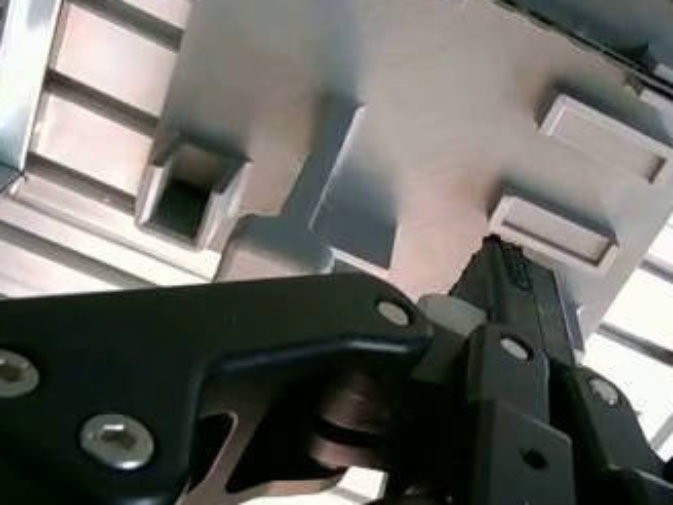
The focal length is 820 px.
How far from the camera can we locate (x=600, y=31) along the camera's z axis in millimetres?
321

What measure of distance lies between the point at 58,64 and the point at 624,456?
0.319 meters

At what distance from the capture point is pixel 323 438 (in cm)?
11.1

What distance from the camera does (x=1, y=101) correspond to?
1.184 feet

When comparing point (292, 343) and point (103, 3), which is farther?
point (103, 3)

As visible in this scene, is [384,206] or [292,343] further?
[384,206]

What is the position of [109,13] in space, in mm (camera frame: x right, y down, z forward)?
(-90, -95, 354)

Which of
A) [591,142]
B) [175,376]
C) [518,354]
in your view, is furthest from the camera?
[591,142]

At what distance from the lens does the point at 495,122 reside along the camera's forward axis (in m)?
0.342

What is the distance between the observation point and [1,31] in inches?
13.19

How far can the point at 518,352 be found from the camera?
0.398 ft

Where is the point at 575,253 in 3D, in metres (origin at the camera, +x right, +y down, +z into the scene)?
(0.105, 0.000, 0.351)

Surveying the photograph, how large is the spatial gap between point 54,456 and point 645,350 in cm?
36.5

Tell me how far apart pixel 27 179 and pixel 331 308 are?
31.2cm

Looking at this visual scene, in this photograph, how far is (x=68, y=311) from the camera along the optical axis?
0.093 meters

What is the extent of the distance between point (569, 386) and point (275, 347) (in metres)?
0.049

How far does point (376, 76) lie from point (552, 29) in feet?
0.239

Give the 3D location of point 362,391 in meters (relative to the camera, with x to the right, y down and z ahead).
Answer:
(0.004, 0.019, 0.112)

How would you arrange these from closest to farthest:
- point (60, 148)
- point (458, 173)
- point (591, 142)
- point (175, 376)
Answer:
point (175, 376) < point (591, 142) < point (458, 173) < point (60, 148)

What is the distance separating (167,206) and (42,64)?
0.247ft

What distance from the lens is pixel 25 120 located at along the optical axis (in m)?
0.367

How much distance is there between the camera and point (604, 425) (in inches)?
4.41

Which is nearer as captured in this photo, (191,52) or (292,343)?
(292,343)
